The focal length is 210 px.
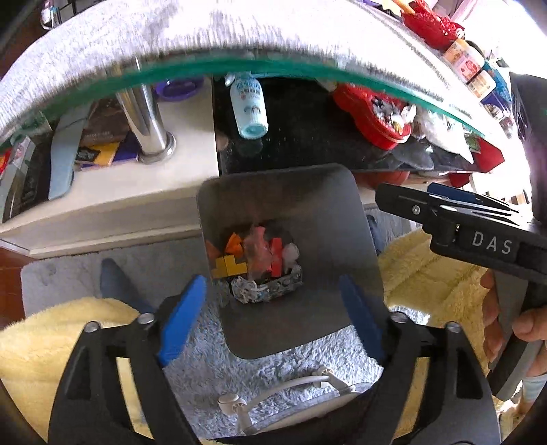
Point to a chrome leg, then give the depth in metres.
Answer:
(147, 127), 0.176 metres

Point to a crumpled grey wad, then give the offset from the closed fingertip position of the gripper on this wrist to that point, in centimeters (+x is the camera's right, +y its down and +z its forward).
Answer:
(267, 289), offset (-0.7, 3.4, 7.3)

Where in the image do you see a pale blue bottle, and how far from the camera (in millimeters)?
[250,106], 236 millimeters

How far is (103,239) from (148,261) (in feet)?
0.365

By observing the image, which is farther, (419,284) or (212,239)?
(419,284)

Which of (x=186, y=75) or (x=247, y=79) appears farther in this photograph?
(x=247, y=79)

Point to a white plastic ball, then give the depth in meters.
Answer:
(291,253), 0.217 meters

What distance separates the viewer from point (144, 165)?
0.214m

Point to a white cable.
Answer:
(305, 380)

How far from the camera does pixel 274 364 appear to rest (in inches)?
14.79

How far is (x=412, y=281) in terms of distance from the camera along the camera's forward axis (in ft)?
0.943

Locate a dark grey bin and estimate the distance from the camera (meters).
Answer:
(280,199), 0.229 meters

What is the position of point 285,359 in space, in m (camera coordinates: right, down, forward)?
(0.025, 0.299, 0.384)

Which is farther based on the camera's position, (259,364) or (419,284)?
(259,364)

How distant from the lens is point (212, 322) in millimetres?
380

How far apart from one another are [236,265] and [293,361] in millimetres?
332

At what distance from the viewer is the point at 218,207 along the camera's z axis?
211mm

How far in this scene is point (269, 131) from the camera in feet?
0.910

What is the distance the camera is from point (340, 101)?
1.040 feet

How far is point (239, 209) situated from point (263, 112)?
13.1cm

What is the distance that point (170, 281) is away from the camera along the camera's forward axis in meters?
0.383

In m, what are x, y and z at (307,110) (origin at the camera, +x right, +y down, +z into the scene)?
(0.054, -0.179, 0.308)

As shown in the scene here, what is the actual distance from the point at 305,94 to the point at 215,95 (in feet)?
0.505
